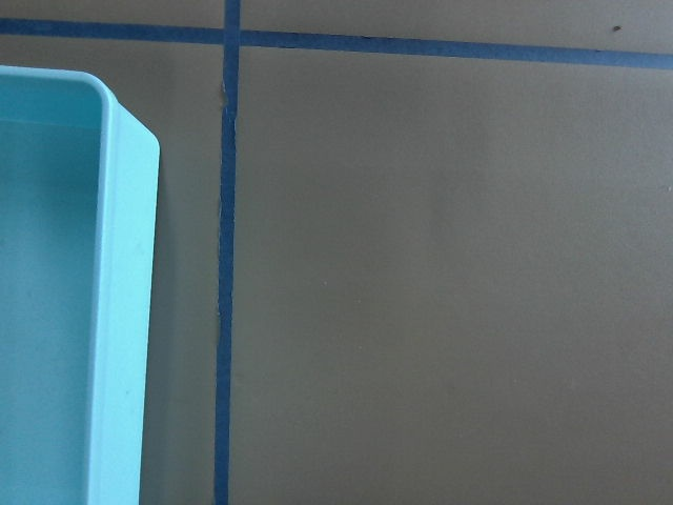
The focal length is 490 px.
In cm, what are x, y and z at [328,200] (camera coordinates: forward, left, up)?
(33.6, 0.6, 3.5)

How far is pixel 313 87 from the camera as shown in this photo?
331 millimetres

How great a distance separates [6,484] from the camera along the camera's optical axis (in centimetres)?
33.2

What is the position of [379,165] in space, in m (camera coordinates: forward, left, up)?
(0.336, -0.029, 0.059)

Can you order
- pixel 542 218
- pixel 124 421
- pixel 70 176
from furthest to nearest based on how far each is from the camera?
pixel 542 218
pixel 70 176
pixel 124 421

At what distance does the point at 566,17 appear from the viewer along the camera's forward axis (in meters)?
0.337

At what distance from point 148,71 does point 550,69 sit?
275 mm

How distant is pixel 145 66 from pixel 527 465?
388 mm

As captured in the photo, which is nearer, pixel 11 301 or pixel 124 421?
pixel 124 421

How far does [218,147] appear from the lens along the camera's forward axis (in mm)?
330

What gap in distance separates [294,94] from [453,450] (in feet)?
0.905

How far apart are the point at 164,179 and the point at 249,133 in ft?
0.215

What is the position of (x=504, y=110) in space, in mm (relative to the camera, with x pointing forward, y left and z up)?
(339, -116, 98)

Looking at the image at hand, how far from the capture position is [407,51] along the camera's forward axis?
333mm

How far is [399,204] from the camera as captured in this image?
0.339m

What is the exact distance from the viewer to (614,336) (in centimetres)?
35.3

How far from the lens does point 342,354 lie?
0.343 meters

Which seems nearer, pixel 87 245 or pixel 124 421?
pixel 124 421

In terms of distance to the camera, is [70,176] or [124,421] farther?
[70,176]

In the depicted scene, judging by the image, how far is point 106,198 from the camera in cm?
23.0

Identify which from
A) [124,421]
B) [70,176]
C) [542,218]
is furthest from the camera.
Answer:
[542,218]

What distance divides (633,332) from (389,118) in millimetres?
235

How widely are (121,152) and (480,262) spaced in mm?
239
